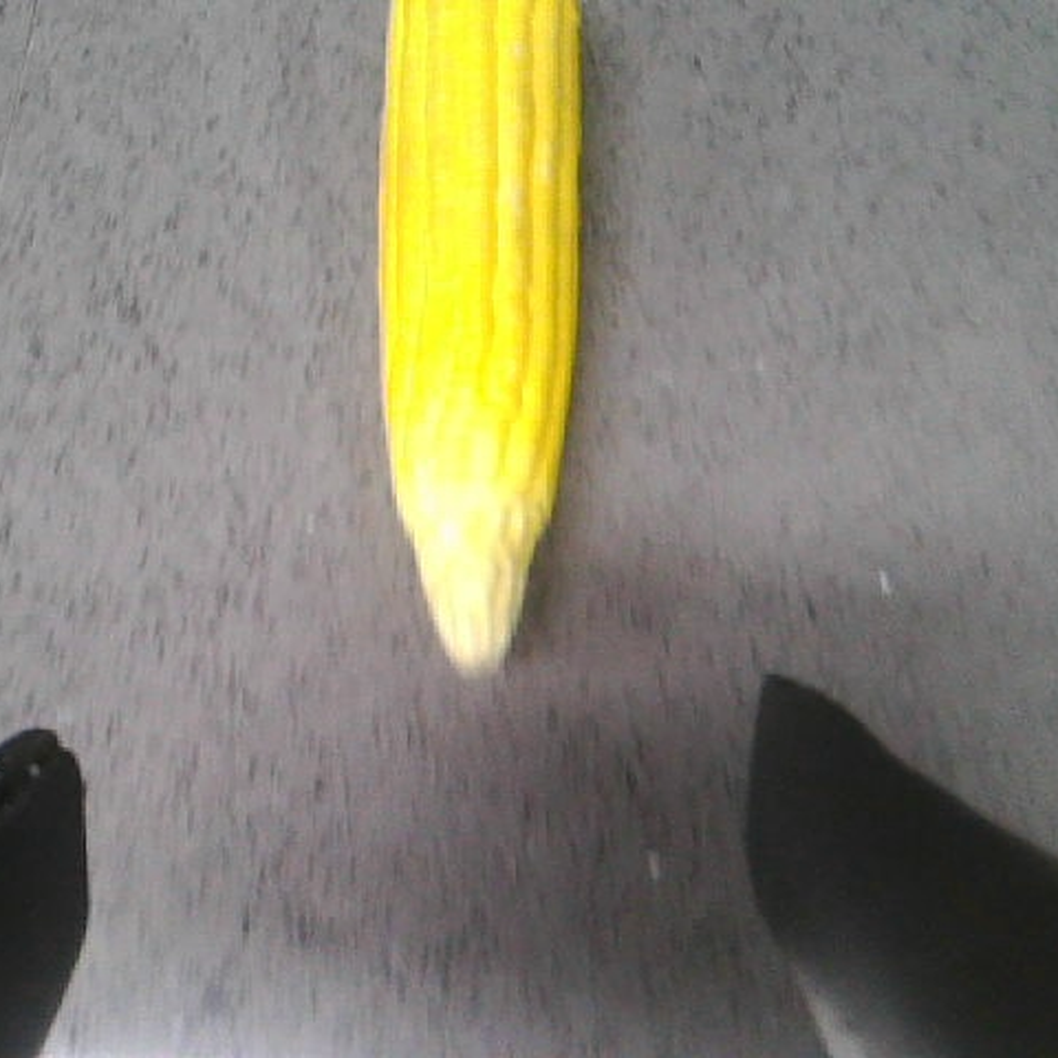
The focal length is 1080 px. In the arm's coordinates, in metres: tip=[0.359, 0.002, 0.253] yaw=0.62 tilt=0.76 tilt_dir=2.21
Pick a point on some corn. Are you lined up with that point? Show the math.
Corn: pixel (481, 137)
Where the gripper would land if lowered vertically: (446, 884)
Offset right in the image: about 0.013 m
Offset up in the image: about 0.160 m
Image right, in the arm's axes = (cos(yaw), sin(yaw)) = (cos(0.62), sin(0.62)) = (0.814, 0.581)
Image up, in the arm's axes = (-sin(yaw), cos(yaw)) = (-0.581, 0.814)
Move = offset right * image right + offset up * image up = 0.013 * (0.814, 0.581) + 0.160 * (-0.581, 0.814) = (-0.082, 0.138) m
Goal = tip + move = (0.359, 0.002) + (-0.082, 0.138) = (0.277, 0.140) m
Length of the move = sqrt((-0.082)^2 + 0.138^2) = 0.161 m
Lined up (within 0.02 m)? 0.161 >= 0.02, so no
